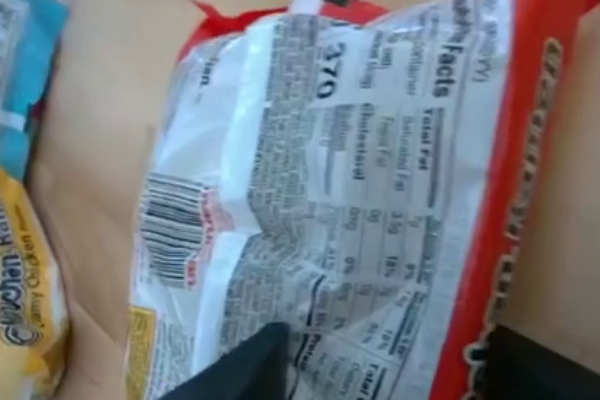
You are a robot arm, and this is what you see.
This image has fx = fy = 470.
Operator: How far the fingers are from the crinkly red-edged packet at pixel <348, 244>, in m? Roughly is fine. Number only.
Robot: 0.03
